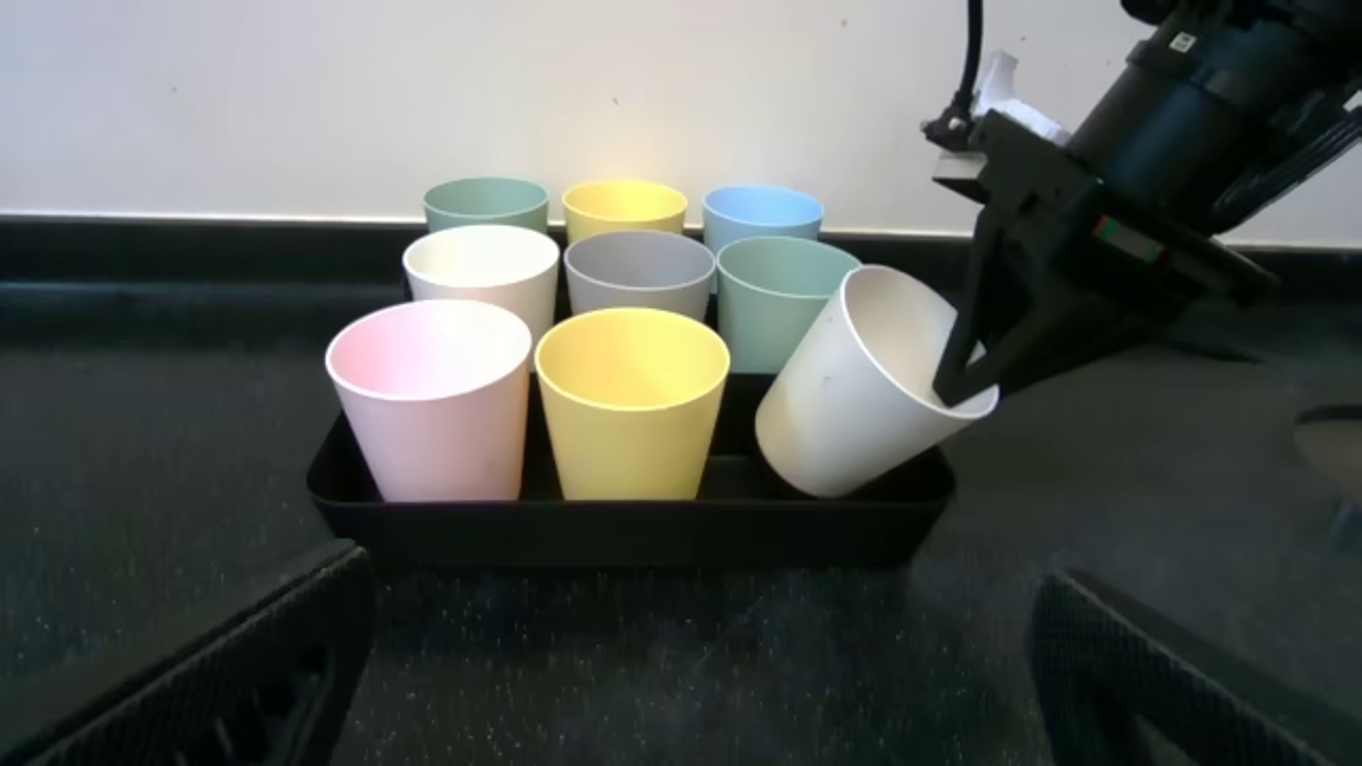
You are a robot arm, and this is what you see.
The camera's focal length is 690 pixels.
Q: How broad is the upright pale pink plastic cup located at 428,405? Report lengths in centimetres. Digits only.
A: 6.6
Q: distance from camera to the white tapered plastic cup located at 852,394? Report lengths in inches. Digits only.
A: 9.7
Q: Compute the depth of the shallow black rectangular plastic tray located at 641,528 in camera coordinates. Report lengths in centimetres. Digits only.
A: 27.2
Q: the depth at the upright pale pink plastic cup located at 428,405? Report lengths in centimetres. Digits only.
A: 23.7
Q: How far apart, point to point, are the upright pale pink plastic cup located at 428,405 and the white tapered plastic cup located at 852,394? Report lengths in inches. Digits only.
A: 5.8
